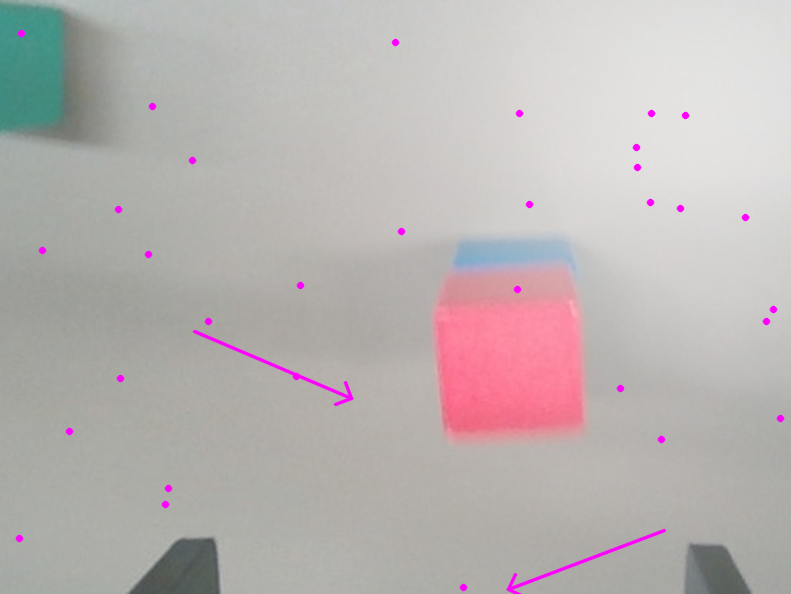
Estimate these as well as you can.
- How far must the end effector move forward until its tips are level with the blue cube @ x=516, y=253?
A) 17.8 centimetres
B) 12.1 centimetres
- A
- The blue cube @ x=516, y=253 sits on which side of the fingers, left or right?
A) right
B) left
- A
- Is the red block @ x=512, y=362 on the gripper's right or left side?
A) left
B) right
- B
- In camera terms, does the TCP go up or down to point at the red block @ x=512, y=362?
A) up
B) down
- A
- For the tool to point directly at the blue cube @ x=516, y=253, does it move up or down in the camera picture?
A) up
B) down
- A
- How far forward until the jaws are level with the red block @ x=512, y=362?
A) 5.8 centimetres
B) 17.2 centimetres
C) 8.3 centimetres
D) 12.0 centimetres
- D
